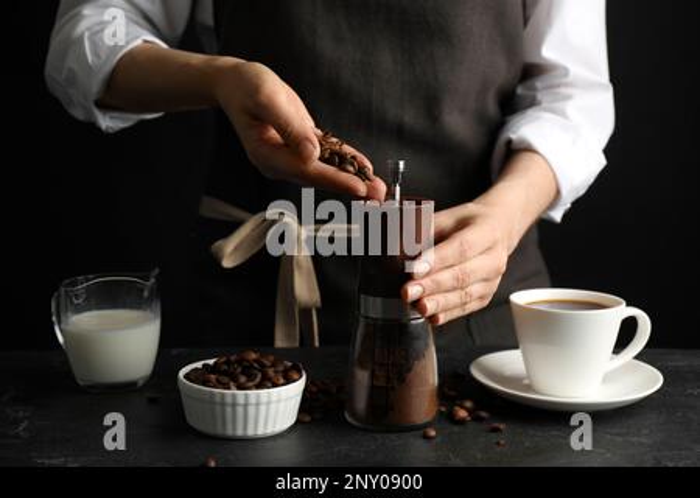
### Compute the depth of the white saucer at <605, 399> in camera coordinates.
About 1.130 m

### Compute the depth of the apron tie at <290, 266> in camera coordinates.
About 1.378 m

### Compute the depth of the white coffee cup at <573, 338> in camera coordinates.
About 1.151 m

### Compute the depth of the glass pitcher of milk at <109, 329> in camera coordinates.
About 1.207 m

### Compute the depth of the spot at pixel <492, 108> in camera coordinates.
About 1.476 m

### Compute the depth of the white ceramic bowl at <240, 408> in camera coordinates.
About 1.079 m

